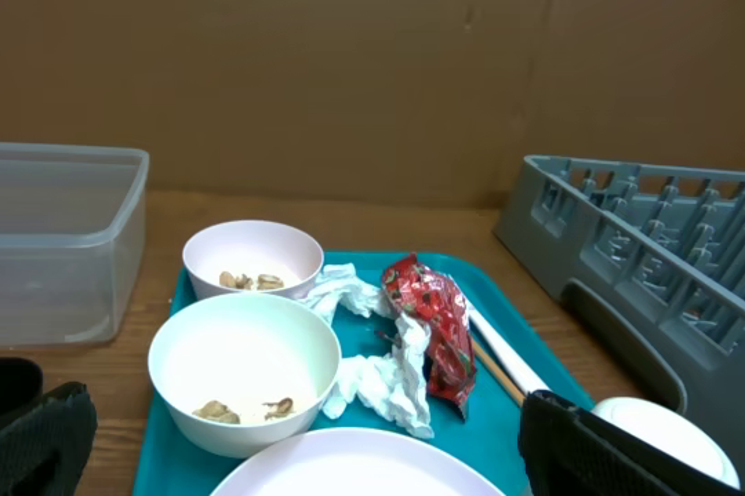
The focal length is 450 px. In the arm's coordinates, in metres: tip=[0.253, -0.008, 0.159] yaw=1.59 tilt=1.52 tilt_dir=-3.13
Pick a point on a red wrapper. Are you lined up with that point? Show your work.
Red wrapper: pixel (425, 295)
Spot straight below the gripper: below the image
Offset right in the image: about 0.103 m
Offset up in the image: about 0.216 m
Image right, in the arm's axes = (cos(yaw), sin(yaw)) = (cos(1.59), sin(1.59)) = (-0.019, 1.000)
Image up, in the arm's axes = (-sin(yaw), cos(yaw)) = (-1.000, -0.019)
Move = offset right * image right + offset up * image up = 0.103 * (-0.019, 1.000) + 0.216 * (-1.000, -0.019) = (-0.218, 0.099) m
New position = tip + move = (0.253, -0.008) + (-0.218, 0.099) = (0.035, 0.091) m
Length of the move = sqrt((-0.218)^2 + 0.099^2) = 0.239 m
Lined up (within 0.02 m)? 0.239 >= 0.02, so no
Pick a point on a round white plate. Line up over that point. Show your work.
Round white plate: pixel (327, 462)
Spot straight below the gripper: below the image
Offset right in the image: about 0.029 m
Offset up in the image: about 0.094 m
Image right, in the arm's axes = (cos(yaw), sin(yaw)) = (cos(1.59), sin(1.59)) = (-0.019, 1.000)
Image up, in the arm's axes = (-sin(yaw), cos(yaw)) = (-1.000, -0.019)
Move = offset right * image right + offset up * image up = 0.029 * (-0.019, 1.000) + 0.094 * (-1.000, -0.019) = (-0.095, 0.027) m
New position = tip + move = (0.253, -0.008) + (-0.095, 0.027) = (0.158, 0.019) m
Length of the move = sqrt((-0.095)^2 + 0.027^2) = 0.099 m
Lined up before moving (within 0.02 m)? 0.099 >= 0.02, so no
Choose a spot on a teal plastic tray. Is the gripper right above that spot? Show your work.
Teal plastic tray: pixel (180, 470)
Spot straight below the gripper: below the image
Offset right in the image: about -0.054 m
Offset up in the image: about 0.093 m
Image right, in the arm's axes = (cos(yaw), sin(yaw)) = (cos(1.59), sin(1.59)) = (-0.019, 1.000)
Image up, in the arm's axes = (-sin(yaw), cos(yaw)) = (-1.000, -0.019)
Move = offset right * image right + offset up * image up = -0.054 * (-0.019, 1.000) + 0.093 * (-1.000, -0.019) = (-0.092, -0.056) m
New position = tip + move = (0.253, -0.008) + (-0.092, -0.056) = (0.161, -0.064) m
Length of the move = sqrt((-0.092)^2 + (-0.056)^2) = 0.108 m
Lined up (within 0.02 m)? 0.108 >= 0.02, so no
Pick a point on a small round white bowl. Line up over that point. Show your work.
Small round white bowl: pixel (244, 352)
Spot straight below the gripper: below the image
Offset right in the image: about -0.029 m
Offset up in the image: about 0.176 m
Image right, in the arm's axes = (cos(yaw), sin(yaw)) = (cos(1.59), sin(1.59)) = (-0.019, 1.000)
Image up, in the arm's axes = (-sin(yaw), cos(yaw)) = (-1.000, -0.019)
Move = offset right * image right + offset up * image up = -0.029 * (-0.019, 1.000) + 0.176 * (-1.000, -0.019) = (-0.175, -0.032) m
New position = tip + move = (0.253, -0.008) + (-0.175, -0.032) = (0.078, -0.040) m
Length of the move = sqrt((-0.175)^2 + (-0.032)^2) = 0.178 m
Lined up before moving (within 0.02 m)? 0.178 >= 0.02, so no
